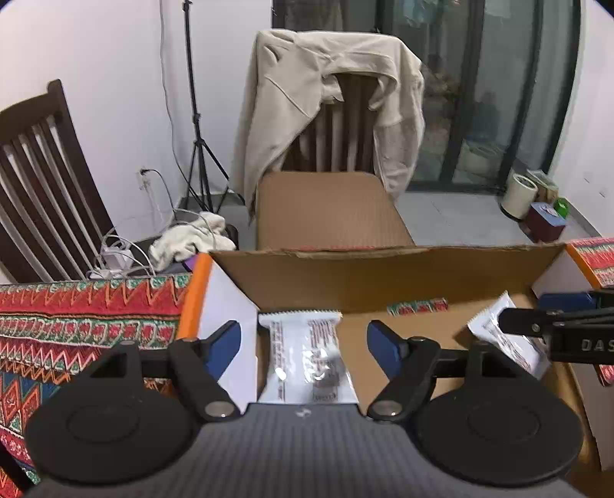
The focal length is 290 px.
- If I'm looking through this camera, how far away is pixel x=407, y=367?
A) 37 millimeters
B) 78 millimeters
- B) 78 millimeters
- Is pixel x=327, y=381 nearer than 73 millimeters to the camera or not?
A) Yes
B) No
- B) No
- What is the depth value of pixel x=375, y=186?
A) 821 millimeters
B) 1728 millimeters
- A) 821 millimeters
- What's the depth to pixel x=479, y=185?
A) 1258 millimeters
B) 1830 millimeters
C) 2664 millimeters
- B) 1830 millimeters
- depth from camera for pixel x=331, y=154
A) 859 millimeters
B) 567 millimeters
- A) 859 millimeters
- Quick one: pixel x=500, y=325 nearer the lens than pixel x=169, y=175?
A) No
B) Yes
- B) Yes
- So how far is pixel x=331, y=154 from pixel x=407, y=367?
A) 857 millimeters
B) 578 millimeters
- A) 857 millimeters
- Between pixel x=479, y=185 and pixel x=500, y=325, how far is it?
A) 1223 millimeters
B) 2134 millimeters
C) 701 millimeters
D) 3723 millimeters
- B) 2134 millimeters
